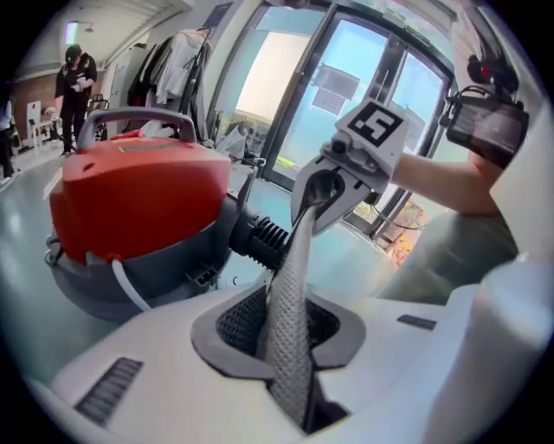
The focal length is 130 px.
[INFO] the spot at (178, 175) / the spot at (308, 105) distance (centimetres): 172
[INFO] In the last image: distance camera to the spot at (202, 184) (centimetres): 10
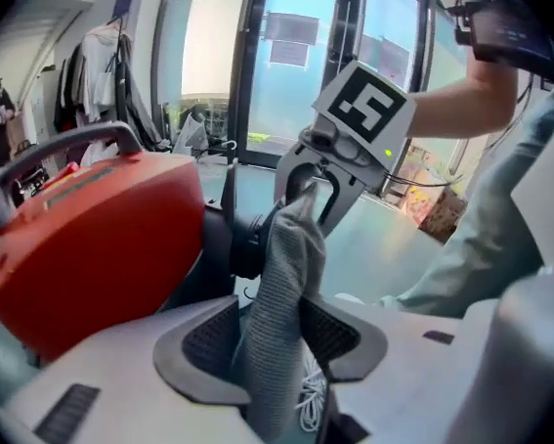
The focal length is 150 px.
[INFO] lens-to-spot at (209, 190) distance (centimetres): 100
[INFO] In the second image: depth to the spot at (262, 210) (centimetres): 91
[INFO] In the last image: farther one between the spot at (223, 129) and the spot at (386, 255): spot at (223, 129)
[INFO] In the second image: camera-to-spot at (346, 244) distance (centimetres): 81
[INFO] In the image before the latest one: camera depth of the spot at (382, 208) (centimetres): 138
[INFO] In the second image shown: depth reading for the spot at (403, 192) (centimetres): 151
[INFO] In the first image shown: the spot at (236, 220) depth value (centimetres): 13
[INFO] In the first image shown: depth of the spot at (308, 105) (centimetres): 116
